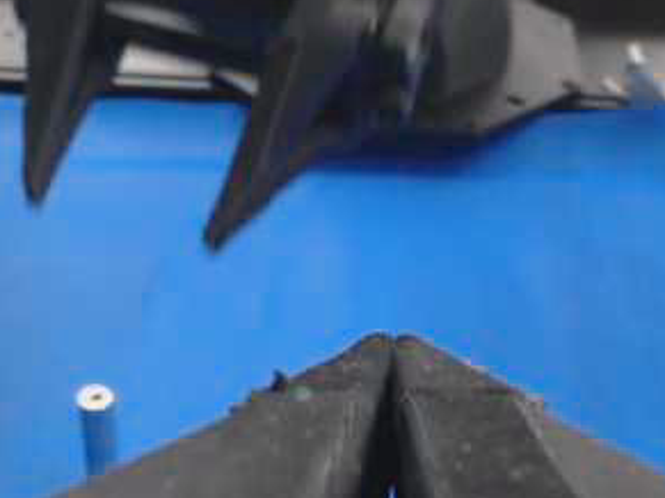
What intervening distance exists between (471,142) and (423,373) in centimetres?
62.2

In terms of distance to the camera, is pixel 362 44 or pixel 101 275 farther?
pixel 101 275

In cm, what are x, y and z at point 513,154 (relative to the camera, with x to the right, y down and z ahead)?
(9.0, -4.7, 72.9)

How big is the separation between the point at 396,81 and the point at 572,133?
0.330 meters

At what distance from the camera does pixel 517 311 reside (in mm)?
617

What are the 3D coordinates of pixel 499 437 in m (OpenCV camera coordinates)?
(0.010, 0.012, 0.089)

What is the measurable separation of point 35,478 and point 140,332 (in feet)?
0.306

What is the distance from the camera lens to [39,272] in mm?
630

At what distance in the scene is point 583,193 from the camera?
700 mm

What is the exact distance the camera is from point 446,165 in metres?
0.717

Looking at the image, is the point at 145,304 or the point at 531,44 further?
the point at 531,44

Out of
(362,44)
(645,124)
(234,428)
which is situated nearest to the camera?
(234,428)

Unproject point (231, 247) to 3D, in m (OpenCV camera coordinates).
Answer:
(-0.045, 0.000, 0.651)

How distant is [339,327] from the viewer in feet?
1.985

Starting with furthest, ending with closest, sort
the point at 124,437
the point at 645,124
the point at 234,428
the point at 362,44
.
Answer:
the point at 645,124, the point at 124,437, the point at 362,44, the point at 234,428

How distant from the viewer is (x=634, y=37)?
2.761 feet

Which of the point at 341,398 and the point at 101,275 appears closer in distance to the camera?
the point at 341,398

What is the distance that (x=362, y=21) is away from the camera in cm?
42.0

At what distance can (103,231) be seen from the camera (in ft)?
2.159

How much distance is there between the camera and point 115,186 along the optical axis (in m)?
0.692

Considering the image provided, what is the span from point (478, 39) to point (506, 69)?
0.036 metres

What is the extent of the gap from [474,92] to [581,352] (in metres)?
0.182
